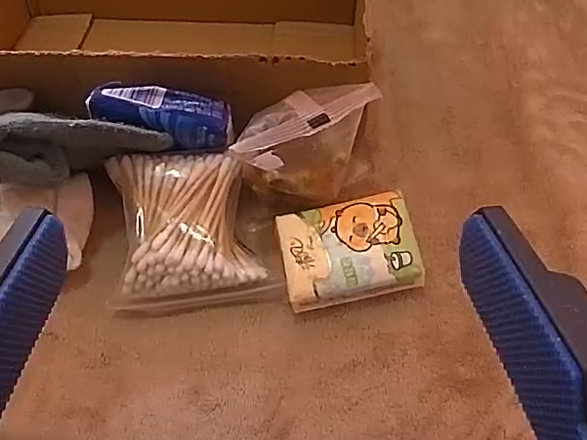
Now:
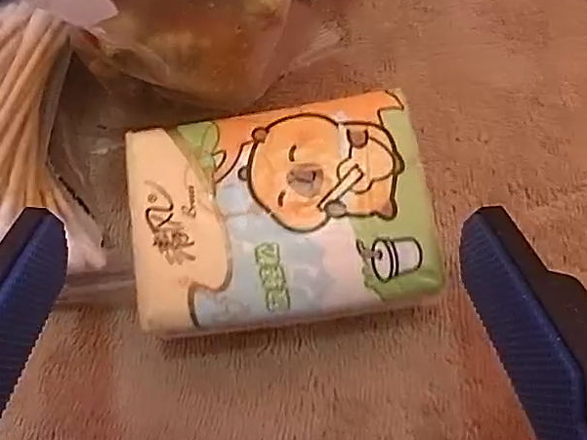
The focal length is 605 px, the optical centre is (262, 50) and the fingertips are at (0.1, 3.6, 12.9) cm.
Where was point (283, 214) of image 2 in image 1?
[352, 245]
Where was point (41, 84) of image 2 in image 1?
[229, 196]
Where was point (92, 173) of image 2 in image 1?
[249, 239]
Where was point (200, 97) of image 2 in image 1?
[311, 198]
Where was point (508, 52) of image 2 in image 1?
[458, 170]
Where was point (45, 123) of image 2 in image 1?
[231, 215]
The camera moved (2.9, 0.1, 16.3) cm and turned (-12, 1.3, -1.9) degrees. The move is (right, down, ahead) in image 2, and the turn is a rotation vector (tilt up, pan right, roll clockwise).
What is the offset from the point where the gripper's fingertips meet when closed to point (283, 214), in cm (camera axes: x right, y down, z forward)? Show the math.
In image 1: (352, 245)
Lens distortion: too large to triangulate
Depth ≈ 11.8 cm
Right of the camera = (x − centre x) × depth ÷ focal length = (283 − 262) × 11.8 ÷ 605 = 0.4 cm
Down from the camera = (y − centre y) × depth ÷ focal length = (214 − 50) × 11.8 ÷ 605 = 3.2 cm
From the fingertips = (right, down, depth) − fingertips = (0.4, 3.2, 11.8) − (0.1, 3.6, 12.9) = (0.3, -0.4, -1.1) cm
Between the fingers? yes
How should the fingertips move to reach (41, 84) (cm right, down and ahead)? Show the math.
In image 1: (229, 196)
Lens distortion: small
With the camera's turn undone = (229, 196) rotated by (12, -1.3, 1.9) degrees = (214, 65)
Parallax in x = 214 − 41 = 173 px
Pixels from centre = 214 − 262 = -48 px
Depth = (focal length × move right − pixels from centre × move ahead) ÷ parallax = (605 × 2.9 − (-48) × 16.3) ÷ 173 = (1754.5 − (-782.4)) ÷ 173 = 2536.9 ÷ 173 = 14.7 cm
Right of the camera ≈ -5.6 cm
Down from the camera ≈ 0.9 cm
From the fingertips = (right, down, depth) − fingertips = (-5.6, 0.9, 14.7) − (0.1, 3.6, 12.9) = (-5.7, -2.7, 1.8) cm
Between the fingers? no
